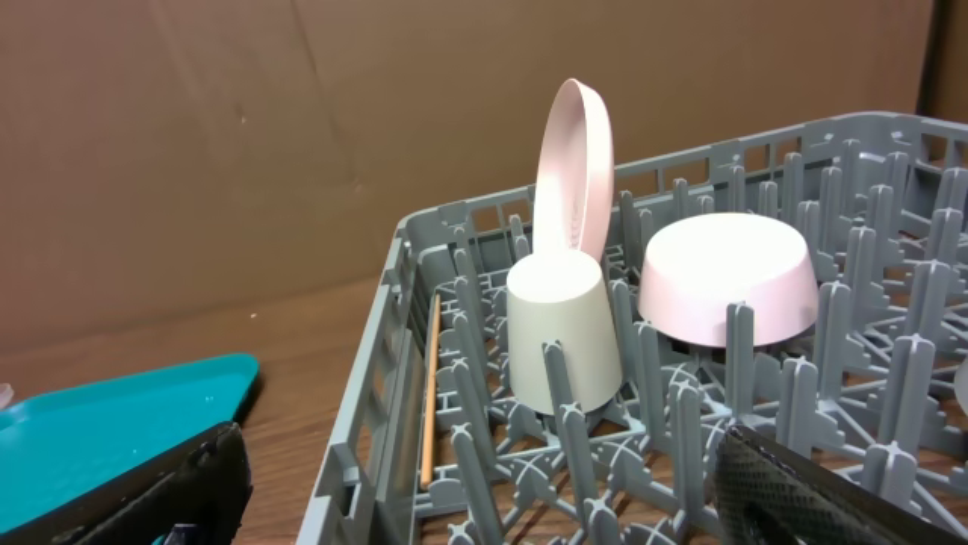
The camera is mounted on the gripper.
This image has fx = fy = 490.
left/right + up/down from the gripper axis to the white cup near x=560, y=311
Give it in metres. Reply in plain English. The alignment correction needed for the white cup near x=560, y=311 in the end effector's frame is 0.044 metres to the right and 0.063 metres down.
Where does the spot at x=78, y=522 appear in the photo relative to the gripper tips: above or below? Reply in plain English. The spot at x=78, y=522 appears below the gripper tips in the photo.
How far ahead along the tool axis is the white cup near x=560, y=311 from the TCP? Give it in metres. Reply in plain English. The approach-axis offset between the TCP and the white cup near x=560, y=311 is 0.168 metres.
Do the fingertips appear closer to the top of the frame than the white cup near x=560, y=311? No.
